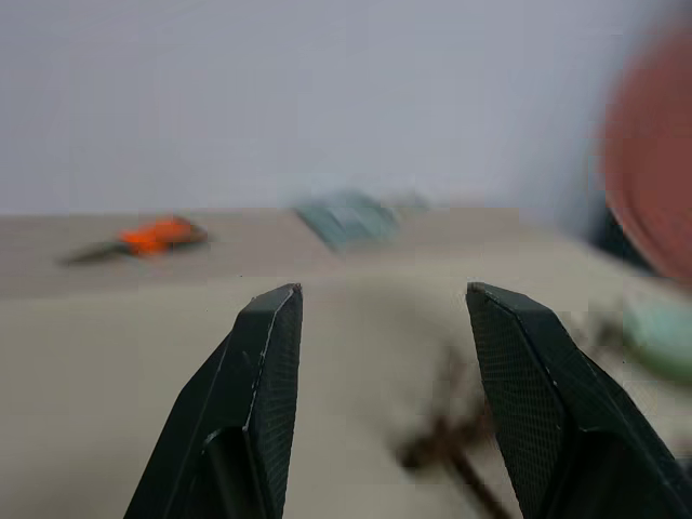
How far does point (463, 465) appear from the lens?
0.972ft

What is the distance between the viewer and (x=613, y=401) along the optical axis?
0.062m

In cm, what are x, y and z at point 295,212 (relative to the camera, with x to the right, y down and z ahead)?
(-8.5, -8.2, 70.8)

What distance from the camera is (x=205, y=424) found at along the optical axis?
0.198 feet

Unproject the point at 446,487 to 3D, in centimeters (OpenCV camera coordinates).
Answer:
(6.6, 15.1, 28.3)

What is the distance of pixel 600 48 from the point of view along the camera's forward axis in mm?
831

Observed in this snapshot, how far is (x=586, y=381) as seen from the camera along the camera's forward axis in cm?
6.4

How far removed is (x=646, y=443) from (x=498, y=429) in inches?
1.22

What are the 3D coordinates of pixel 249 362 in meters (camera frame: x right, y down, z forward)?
(-0.016, 0.016, 0.068)

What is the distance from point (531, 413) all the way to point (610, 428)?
1.3 cm

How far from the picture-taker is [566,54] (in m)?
0.807

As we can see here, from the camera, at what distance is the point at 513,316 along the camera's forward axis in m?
0.078

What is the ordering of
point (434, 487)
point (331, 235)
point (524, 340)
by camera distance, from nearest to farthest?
point (524, 340) → point (434, 487) → point (331, 235)

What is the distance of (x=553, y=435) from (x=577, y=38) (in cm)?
95.5

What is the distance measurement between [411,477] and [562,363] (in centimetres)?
25.5

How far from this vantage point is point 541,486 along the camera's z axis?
0.067m

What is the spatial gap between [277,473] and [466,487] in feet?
0.856

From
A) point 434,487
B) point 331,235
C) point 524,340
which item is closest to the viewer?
point 524,340

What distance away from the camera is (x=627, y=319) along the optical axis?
547 millimetres

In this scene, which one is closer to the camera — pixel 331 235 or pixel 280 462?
pixel 280 462

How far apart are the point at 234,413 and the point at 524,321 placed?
5.1 centimetres

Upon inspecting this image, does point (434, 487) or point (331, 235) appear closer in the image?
point (434, 487)
